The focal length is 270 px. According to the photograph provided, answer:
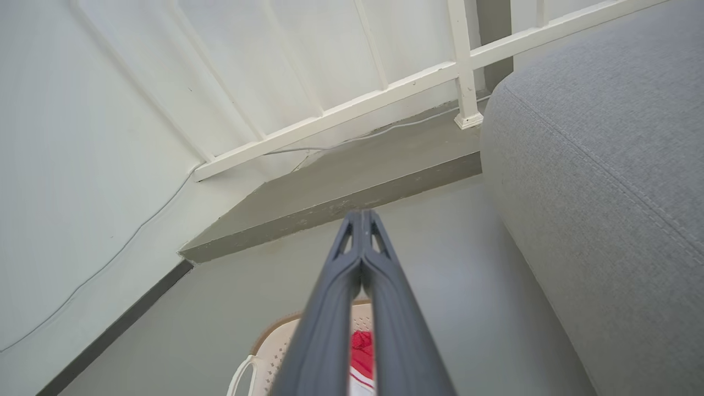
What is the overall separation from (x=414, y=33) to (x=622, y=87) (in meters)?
0.712

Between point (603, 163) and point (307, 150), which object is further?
point (307, 150)

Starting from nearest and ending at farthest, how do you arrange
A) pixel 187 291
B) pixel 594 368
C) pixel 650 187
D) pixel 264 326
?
pixel 650 187 → pixel 594 368 → pixel 264 326 → pixel 187 291

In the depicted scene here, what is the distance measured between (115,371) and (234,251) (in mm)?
433

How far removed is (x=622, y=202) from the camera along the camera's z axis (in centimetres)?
19.9

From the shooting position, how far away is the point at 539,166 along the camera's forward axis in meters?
0.291

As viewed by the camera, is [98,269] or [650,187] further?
[98,269]

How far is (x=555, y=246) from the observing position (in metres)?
0.276

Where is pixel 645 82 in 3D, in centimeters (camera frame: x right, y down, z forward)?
(26.7, -10.3, 23.1)

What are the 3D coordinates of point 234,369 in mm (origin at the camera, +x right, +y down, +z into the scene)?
(-251, 372, 568)

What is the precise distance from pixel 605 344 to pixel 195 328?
2.701 ft

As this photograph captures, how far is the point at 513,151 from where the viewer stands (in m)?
0.338

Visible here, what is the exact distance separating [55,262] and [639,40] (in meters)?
1.201

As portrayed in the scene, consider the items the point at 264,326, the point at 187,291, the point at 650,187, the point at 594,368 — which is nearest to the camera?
the point at 650,187

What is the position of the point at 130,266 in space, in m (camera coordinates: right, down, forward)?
(-0.663, 0.211, 0.788)

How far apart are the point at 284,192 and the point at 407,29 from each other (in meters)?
0.640

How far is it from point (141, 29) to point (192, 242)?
620mm

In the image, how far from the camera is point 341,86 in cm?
92.2

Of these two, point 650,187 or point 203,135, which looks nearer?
point 650,187

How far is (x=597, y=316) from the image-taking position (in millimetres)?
228

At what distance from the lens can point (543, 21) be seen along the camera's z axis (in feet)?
1.988

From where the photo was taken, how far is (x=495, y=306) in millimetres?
460

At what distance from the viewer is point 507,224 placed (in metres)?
0.427
